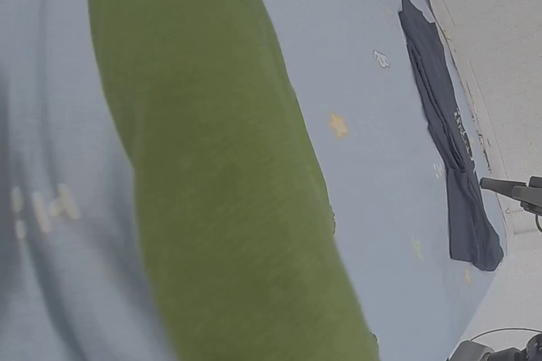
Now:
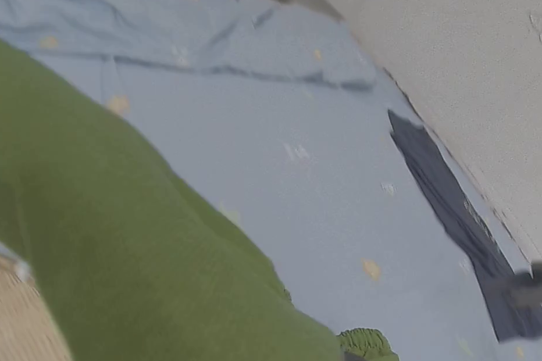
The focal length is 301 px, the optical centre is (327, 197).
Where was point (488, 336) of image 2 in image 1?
[442, 247]
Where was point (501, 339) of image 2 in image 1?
[454, 256]
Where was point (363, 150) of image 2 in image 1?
[363, 13]
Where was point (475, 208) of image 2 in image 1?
[463, 124]
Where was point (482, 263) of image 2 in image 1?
[456, 176]
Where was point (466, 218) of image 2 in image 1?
[452, 126]
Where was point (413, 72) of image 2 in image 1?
out of view
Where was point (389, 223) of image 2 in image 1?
[372, 92]
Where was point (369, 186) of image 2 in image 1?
[360, 48]
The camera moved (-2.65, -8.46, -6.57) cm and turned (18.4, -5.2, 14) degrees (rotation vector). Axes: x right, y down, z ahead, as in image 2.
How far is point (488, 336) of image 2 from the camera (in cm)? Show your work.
Match in image 1: (442, 247)
Lens distortion: too large to triangulate
Depth ≈ 54.2 cm
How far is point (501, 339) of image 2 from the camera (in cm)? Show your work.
Match in image 1: (454, 256)
Lens distortion: too large to triangulate
Depth ≈ 55.7 cm
